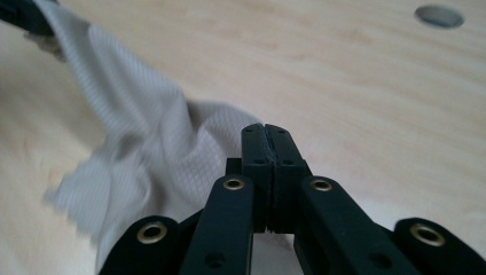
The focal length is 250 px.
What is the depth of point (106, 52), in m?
0.18
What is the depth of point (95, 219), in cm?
16.8
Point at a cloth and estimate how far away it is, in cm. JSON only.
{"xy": [131, 127], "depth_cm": 18.6}
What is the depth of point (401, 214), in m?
0.16
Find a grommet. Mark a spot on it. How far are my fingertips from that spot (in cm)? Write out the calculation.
Where the fingertips would meet: at (262, 151), depth ~ 11.2 cm
Grommet: at (439, 15), depth ~ 29.6 cm
Ahead = object depth - fingertip depth = 29.6 - 11.2 = 18.4 cm
Right of the fingertips ~ 22.7 cm
Down from the fingertips ~ -15.2 cm
Total distance = sqrt(ahead**2 + right**2 + down**2) = sqrt(18.4**2 + 22.7**2 + (-15.2)**2) = 32.9 cm
